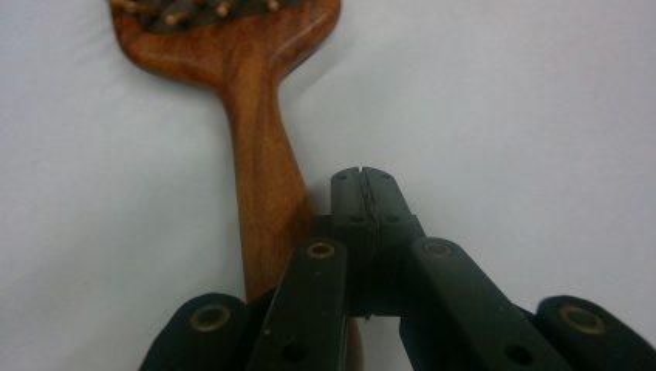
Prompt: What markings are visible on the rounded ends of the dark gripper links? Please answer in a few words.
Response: Brass-coloured rings

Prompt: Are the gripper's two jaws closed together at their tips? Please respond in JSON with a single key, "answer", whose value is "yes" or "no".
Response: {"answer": "yes"}

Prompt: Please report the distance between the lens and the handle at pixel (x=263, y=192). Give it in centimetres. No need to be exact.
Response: 9 centimeters.

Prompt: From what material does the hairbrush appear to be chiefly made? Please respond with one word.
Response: Wood

